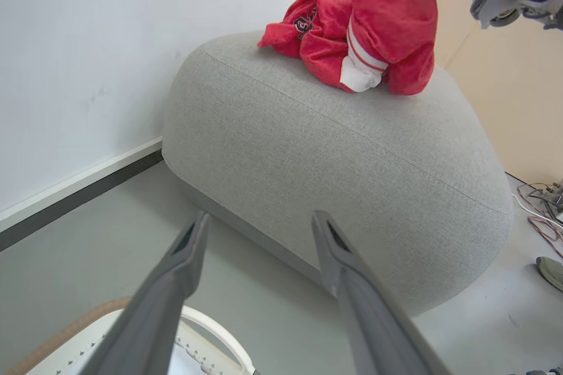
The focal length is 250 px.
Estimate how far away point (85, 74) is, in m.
0.371
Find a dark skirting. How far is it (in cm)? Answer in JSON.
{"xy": [40, 219], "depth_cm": 43.0}
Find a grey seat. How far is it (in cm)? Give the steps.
Position in the image: (337, 157)
Edge pixels: (166, 103), (511, 220)
Span in pixels = √((511 - 166)² + (220 - 103)²) = 364 px
Real span ≈ 51.8 cm
Depth = focal length × real span / span in pixels = 250 × 51.8 / 364 = 35.6 cm
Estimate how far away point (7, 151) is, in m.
0.331
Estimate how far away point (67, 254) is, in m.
0.423
